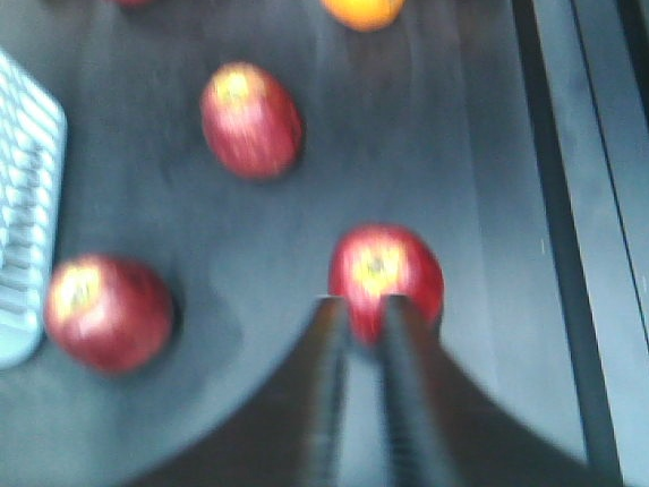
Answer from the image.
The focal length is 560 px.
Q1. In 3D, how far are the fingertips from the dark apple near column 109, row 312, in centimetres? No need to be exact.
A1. Around 28 cm

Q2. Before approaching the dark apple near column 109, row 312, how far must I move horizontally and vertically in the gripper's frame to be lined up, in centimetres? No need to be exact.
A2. 15 cm to the left; 12 cm down

